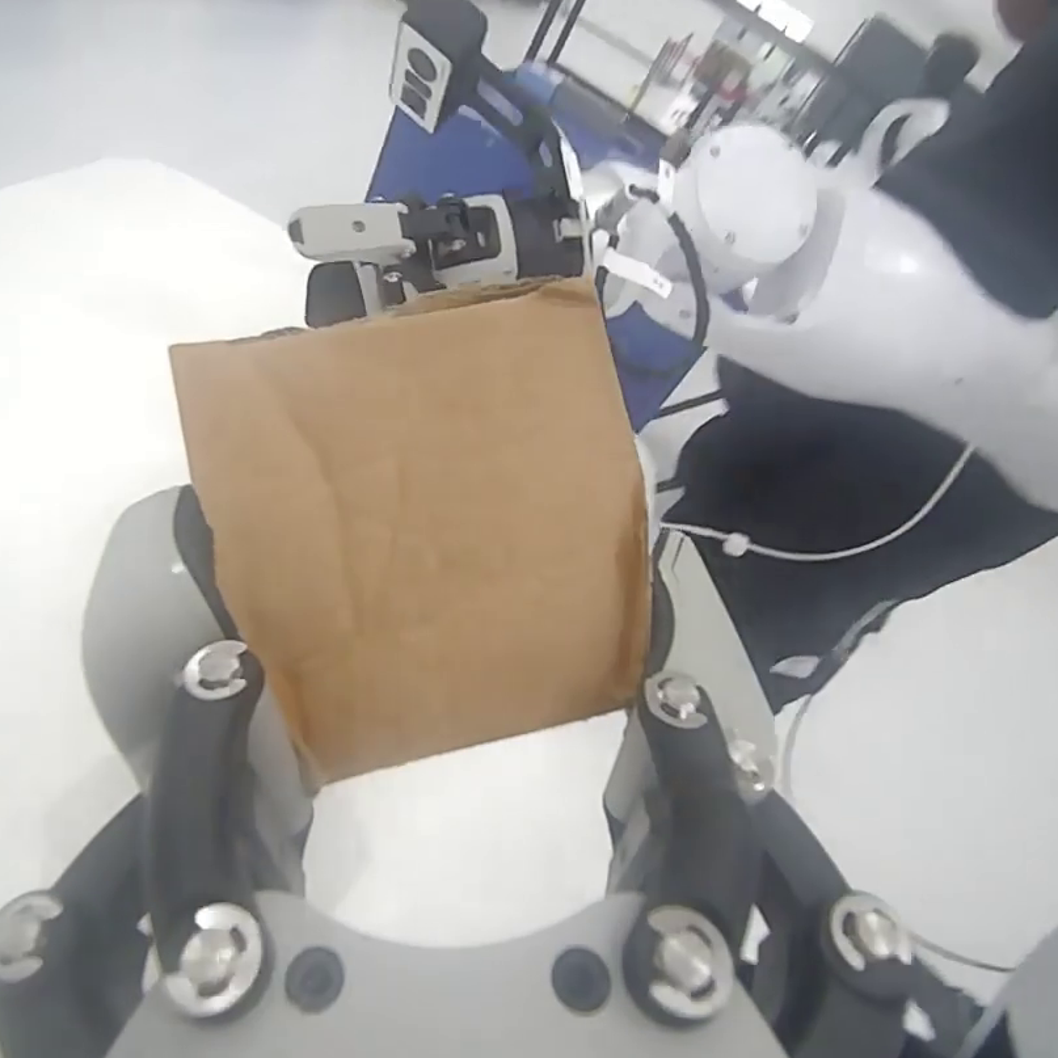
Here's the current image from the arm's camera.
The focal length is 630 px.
Operator: Does the carton located at (x=409, y=536) have a width larger than 20 centimetres?
Robot: No.
Operator: what depth is the carton located at (x=409, y=536) at
Say it as you would aloud.
Robot: Eleven centimetres.
